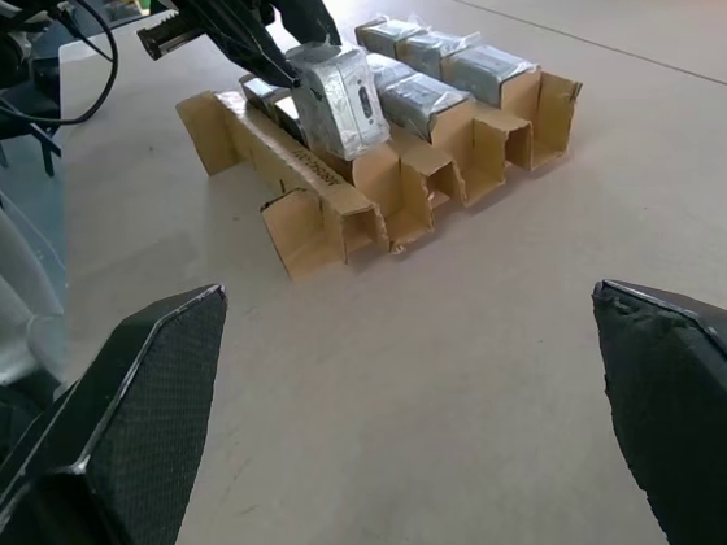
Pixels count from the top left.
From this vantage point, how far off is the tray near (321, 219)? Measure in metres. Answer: 0.243 metres
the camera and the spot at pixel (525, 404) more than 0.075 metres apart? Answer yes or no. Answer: yes
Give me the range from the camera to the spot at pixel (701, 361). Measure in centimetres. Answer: 6.7 centimetres
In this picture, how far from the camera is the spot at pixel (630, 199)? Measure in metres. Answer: 0.234 metres
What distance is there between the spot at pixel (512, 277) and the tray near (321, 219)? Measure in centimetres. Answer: 9.1 centimetres
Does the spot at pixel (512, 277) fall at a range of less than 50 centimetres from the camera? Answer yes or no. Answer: yes
